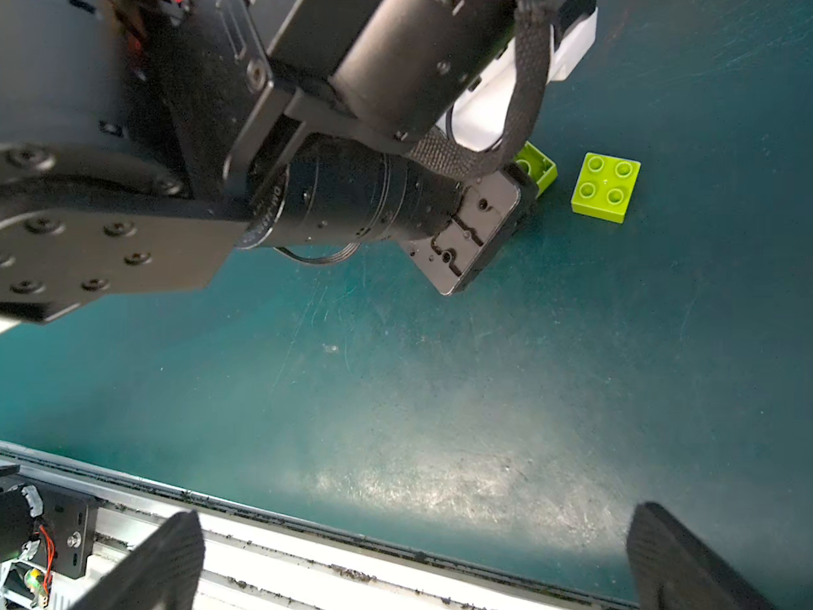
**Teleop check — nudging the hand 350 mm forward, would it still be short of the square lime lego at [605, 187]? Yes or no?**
No

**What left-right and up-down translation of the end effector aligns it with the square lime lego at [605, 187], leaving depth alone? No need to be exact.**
122 mm to the right and 26 mm up

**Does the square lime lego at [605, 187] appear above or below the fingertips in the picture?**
Above

